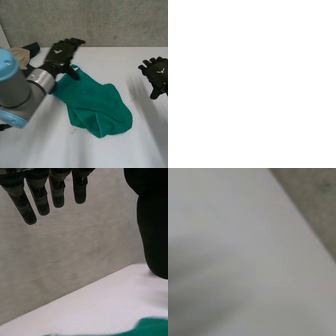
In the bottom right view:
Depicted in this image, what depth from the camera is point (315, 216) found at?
26.56 inches

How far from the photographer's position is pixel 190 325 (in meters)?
0.285

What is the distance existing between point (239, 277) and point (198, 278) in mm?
65

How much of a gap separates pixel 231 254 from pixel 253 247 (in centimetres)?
5.5

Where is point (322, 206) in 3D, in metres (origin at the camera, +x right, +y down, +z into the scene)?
(0.139, -0.090, 0.664)

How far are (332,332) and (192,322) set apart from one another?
0.251m

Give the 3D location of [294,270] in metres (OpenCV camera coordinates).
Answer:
(0.060, 0.026, 0.496)

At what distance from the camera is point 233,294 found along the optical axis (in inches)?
13.86

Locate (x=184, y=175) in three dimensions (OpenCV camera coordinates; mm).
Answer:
(-82, -94, 413)

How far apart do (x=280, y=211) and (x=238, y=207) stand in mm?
140

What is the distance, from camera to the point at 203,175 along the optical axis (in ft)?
1.476

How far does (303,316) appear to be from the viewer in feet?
1.440

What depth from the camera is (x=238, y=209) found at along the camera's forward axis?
0.473 meters

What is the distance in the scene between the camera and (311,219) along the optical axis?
26.75 inches

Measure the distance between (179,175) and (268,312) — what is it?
0.620 feet

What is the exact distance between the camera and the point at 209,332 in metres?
0.298

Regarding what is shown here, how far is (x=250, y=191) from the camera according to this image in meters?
0.547

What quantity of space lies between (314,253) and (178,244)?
334 mm
